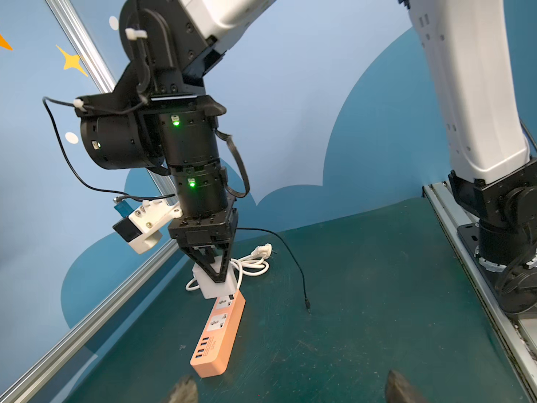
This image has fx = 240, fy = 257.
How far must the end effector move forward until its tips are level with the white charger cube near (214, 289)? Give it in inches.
Roughly 8.5 inches
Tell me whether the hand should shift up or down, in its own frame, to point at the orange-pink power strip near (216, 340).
Down
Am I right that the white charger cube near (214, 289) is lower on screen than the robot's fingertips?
No
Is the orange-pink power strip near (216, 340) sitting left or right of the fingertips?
Left
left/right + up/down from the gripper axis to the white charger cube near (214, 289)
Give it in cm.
Left 10.8 centimeters, then down 13.3 centimeters
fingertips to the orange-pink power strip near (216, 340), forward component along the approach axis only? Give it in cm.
Roughly 21.3 centimeters
